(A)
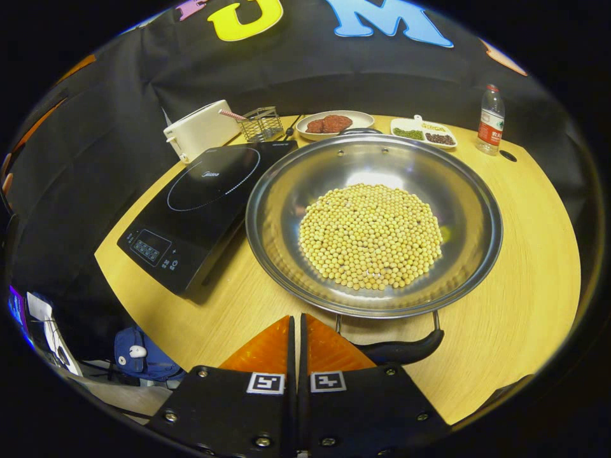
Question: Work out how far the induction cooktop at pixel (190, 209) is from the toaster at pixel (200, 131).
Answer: 365 mm

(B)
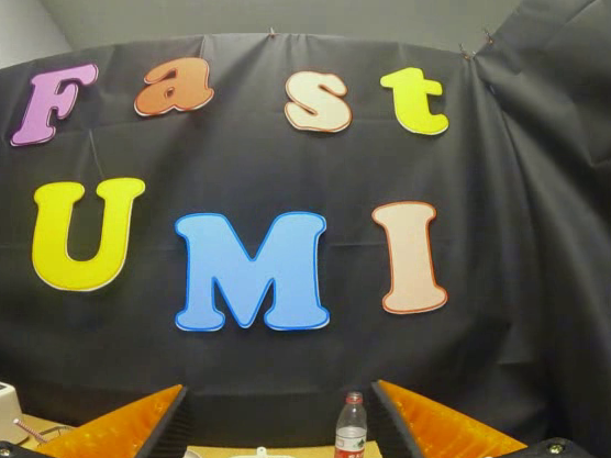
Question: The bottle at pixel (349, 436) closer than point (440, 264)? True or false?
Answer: true

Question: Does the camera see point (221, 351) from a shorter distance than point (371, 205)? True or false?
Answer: true

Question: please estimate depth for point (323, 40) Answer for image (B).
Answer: 1001 mm

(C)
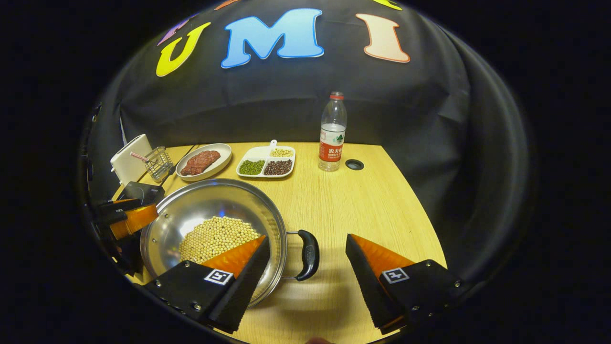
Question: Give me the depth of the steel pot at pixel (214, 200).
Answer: 257 mm

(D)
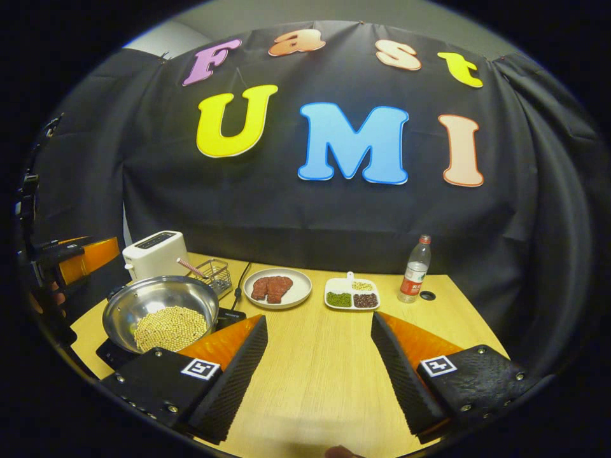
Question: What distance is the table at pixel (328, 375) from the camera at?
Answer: 294 mm

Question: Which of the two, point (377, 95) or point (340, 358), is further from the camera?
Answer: point (377, 95)

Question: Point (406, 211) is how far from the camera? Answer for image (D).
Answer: 602 mm

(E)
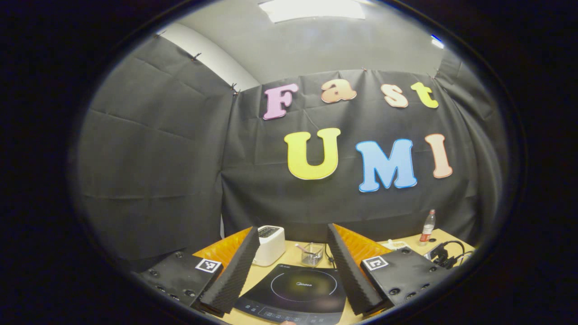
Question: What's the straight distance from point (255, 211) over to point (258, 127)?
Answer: 674 mm

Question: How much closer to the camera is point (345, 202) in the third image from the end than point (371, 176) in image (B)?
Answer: 566 mm

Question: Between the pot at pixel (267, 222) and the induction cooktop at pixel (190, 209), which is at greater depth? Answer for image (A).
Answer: the induction cooktop

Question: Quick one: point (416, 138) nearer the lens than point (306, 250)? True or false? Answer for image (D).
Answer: true

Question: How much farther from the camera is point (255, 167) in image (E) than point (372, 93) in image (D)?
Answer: 413 mm

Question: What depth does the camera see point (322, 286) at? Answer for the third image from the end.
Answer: 167 mm

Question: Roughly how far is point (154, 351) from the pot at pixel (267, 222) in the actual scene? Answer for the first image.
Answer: 832 mm

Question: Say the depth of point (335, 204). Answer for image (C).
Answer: 305 mm

